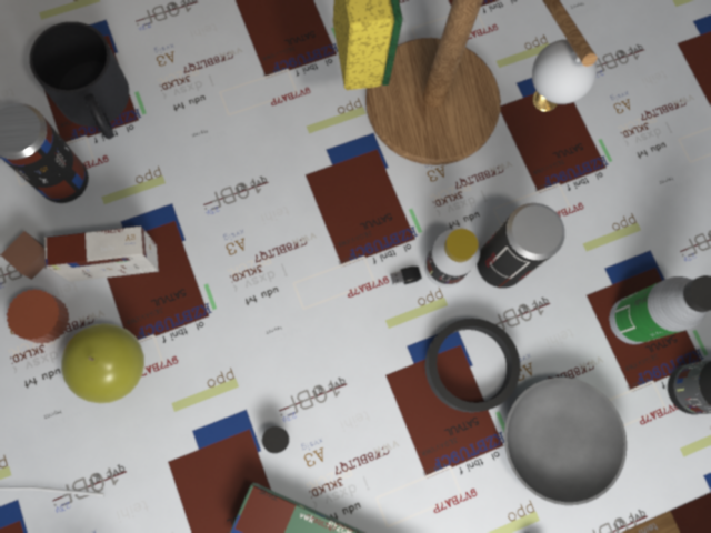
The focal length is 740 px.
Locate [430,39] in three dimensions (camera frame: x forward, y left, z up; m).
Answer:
(0.825, -0.084, 0.254)

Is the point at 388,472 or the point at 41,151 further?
the point at 388,472

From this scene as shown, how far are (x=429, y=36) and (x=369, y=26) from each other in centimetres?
34.2

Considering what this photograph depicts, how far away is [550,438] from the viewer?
741mm

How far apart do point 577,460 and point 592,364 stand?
9.9 cm

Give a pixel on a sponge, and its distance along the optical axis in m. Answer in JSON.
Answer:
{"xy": [367, 40], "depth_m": 0.540}

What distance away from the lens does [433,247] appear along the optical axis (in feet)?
2.357

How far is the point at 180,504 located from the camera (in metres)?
0.712

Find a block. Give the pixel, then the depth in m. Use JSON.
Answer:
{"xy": [26, 255], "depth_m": 0.730}

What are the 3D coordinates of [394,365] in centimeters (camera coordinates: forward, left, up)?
(75.4, -4.0, -10.2)

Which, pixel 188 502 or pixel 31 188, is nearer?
pixel 188 502

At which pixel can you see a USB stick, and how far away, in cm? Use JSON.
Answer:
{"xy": [406, 275], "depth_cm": 76.8}

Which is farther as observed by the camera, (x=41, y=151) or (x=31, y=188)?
(x=31, y=188)

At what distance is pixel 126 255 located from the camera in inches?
27.27

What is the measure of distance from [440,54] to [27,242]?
0.446m

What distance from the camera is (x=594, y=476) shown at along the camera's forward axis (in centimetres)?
72.2

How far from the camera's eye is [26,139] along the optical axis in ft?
2.125

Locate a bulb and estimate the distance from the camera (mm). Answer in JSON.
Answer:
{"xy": [560, 76], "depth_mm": 440}

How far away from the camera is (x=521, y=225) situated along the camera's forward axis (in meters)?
0.654

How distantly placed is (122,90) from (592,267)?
0.534 metres

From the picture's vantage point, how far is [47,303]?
0.718 meters
